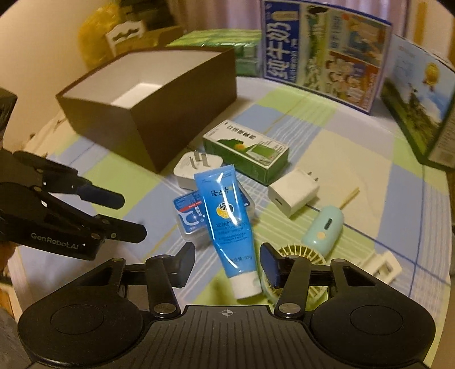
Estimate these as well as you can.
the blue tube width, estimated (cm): 4.0
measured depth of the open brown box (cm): 23.8
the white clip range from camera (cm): 17.2
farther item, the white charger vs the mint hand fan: white charger
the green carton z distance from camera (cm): 27.3
